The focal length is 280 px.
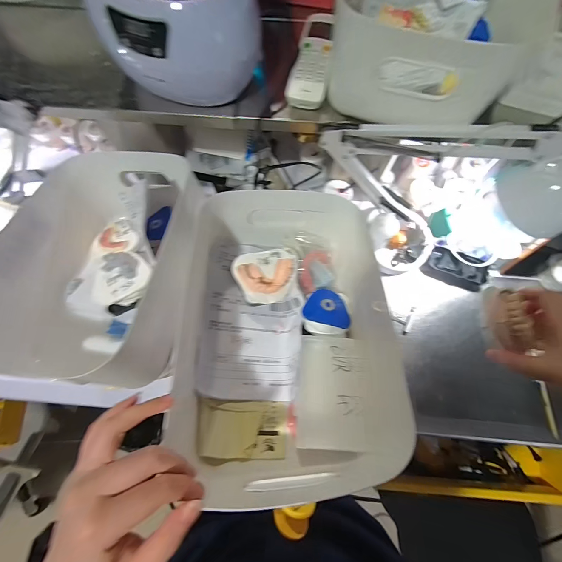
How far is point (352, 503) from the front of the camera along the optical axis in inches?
13.95

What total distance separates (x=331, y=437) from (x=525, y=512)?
0.81m

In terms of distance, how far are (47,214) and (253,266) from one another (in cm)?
28.9

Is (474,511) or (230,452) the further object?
(474,511)

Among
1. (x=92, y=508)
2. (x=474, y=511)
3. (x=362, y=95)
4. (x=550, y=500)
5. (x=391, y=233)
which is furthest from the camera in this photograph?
(x=474, y=511)

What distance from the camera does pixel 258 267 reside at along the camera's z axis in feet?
1.18

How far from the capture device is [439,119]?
31.1 centimetres

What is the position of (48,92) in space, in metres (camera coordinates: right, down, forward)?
(-0.321, -0.261, 0.383)

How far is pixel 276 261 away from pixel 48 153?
0.66 m

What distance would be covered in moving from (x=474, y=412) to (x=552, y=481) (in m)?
0.33

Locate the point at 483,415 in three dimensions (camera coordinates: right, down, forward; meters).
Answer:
(0.356, 0.236, 0.487)

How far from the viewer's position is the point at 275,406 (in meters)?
0.33

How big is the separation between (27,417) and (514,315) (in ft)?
4.04

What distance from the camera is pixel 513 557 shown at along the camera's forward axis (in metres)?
0.67

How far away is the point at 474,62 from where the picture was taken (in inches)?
10.65

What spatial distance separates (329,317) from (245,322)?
11.0cm

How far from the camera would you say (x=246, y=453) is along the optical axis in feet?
0.99

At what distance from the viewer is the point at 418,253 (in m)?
0.52

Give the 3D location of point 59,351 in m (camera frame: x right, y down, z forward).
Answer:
(-0.339, 0.108, 0.424)

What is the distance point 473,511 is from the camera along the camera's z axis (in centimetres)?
71.9

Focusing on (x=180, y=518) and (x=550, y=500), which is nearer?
(x=180, y=518)

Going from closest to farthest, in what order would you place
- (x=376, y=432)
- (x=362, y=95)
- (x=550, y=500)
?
(x=376, y=432) < (x=362, y=95) < (x=550, y=500)

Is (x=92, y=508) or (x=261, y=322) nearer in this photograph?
(x=92, y=508)
